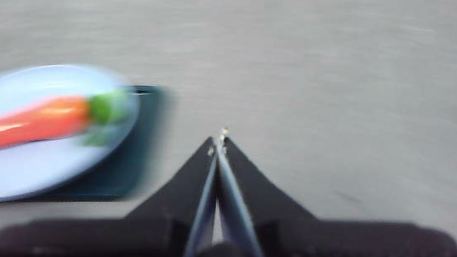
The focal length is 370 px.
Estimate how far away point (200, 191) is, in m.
0.090
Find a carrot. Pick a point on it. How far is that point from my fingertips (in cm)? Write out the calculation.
Where the fingertips would meet: pixel (220, 164), depth: about 12.3 cm
Carrot: pixel (62, 116), depth: about 36.8 cm
Ahead = object depth - fingertip depth = 36.8 - 12.3 = 24.5 cm
Right of the fingertips: about -15.2 cm
Down from the fingertips: about 1.2 cm
Straight-line distance = sqrt(ahead^2 + right^2 + down^2) = sqrt(24.5^2 + (-15.2)^2 + 1.2^2) = 28.9 cm
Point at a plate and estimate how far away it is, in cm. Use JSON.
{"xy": [24, 170], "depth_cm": 35.3}
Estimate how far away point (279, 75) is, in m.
0.494
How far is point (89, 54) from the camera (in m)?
0.532
